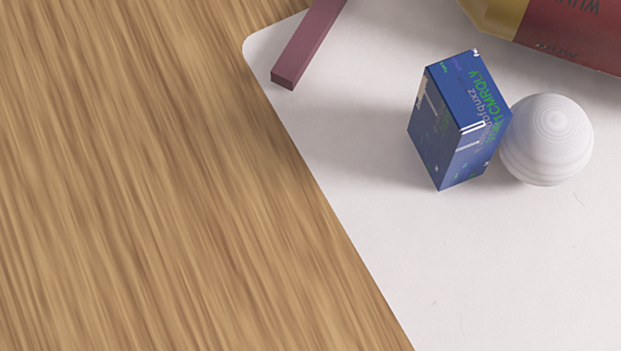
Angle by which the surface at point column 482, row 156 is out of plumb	0°
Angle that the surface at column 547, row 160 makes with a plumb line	40°
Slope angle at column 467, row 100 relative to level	0°
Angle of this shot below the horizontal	68°
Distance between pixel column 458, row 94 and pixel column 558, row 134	0.05 m
